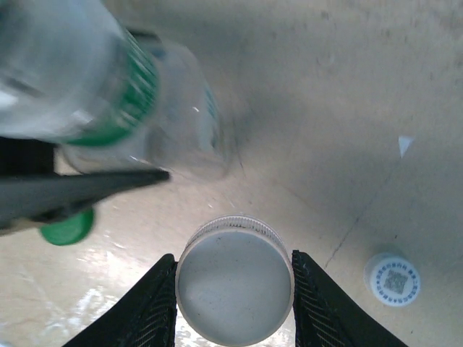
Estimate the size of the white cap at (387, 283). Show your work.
Physical size ≈ 2.9 cm
Edges: (375, 296), (409, 262)
Size in the image = √((409 - 375)² + (296 - 262)²) = 48 px
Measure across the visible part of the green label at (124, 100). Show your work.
Physical size ≈ 3.0 cm
Edges: (100, 145), (148, 56)
Size in the image = √((148 - 100)² + (145 - 56)²) = 101 px
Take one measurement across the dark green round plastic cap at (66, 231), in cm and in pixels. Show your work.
Physical size ≈ 3.7 cm
Edges: (45, 239), (93, 222)
Size in the image = √((93 - 45)² + (239 - 222)²) = 51 px
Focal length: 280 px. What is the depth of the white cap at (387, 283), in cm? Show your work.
Distance from the camera = focal length · physical size / size in the image = 280 · 2.9 / 48 = 16.9 cm
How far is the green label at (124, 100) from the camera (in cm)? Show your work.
Distance from the camera = focal length · physical size / size in the image = 280 · 3.0 / 101 = 8.3 cm
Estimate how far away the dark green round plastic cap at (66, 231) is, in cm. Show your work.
Distance from the camera = focal length · physical size / size in the image = 280 · 3.7 / 51 = 20.3 cm
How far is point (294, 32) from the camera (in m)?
0.20
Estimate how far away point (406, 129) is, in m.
0.19
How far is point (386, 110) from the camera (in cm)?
19.2
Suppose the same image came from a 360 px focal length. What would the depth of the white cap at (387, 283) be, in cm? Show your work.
Distance from the camera = focal length · physical size / size in the image = 360 · 2.9 / 48 = 21.8 cm
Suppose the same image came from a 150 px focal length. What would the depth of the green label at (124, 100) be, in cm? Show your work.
Distance from the camera = focal length · physical size / size in the image = 150 · 3.0 / 101 = 4.5 cm
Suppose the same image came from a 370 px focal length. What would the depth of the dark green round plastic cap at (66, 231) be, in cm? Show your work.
Distance from the camera = focal length · physical size / size in the image = 370 · 3.7 / 51 = 26.8 cm
